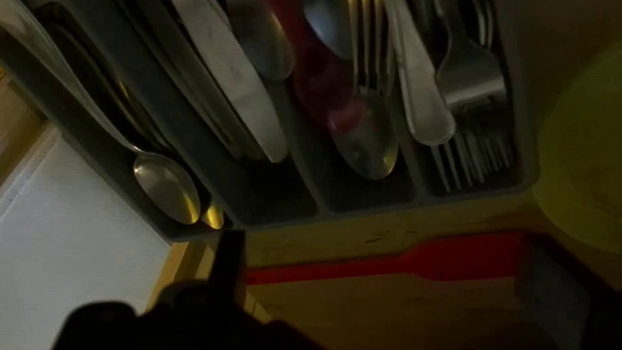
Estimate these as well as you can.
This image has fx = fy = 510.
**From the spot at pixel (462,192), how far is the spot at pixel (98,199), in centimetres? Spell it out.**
one hundred eighty-five centimetres

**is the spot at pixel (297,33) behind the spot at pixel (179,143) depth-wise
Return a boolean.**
false

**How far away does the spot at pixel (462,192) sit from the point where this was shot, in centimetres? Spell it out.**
twenty-nine centimetres

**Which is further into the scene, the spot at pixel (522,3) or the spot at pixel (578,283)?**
the spot at pixel (522,3)

